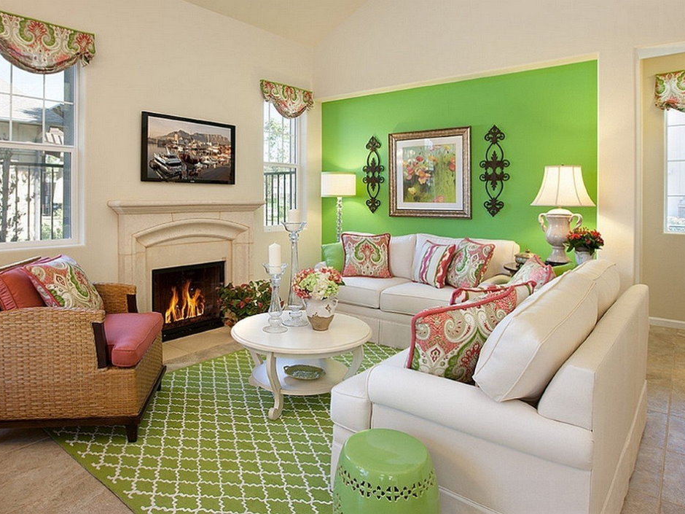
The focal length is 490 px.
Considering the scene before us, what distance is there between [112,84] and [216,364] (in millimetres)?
2416

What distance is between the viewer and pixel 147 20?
166 inches

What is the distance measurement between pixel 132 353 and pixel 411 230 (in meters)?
3.53

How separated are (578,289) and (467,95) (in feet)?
11.3

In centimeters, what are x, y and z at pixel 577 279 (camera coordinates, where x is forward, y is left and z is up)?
(212, -100, -10)

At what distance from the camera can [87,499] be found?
6.82ft

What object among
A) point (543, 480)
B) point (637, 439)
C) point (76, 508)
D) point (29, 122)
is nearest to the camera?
point (543, 480)

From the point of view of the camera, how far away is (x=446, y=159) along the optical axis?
5111 millimetres

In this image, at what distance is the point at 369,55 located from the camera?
5.38 metres

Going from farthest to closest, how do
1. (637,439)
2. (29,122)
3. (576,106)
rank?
(576,106), (29,122), (637,439)

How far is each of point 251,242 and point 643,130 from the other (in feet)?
13.6

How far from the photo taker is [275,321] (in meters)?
3.15

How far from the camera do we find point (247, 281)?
5136 millimetres

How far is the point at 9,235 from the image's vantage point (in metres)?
3.56

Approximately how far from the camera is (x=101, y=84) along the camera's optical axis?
394 centimetres

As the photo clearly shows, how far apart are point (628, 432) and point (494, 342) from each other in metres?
1.05

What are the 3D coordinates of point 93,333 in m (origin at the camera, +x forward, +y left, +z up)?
(2.53, 1.28, -0.39)

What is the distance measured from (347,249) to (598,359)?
3543mm

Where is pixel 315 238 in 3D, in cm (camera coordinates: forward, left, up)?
(615, 33, 23)

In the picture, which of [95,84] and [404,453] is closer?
[404,453]

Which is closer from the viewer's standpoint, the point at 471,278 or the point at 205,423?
the point at 205,423

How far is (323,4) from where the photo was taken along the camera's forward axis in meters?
5.17
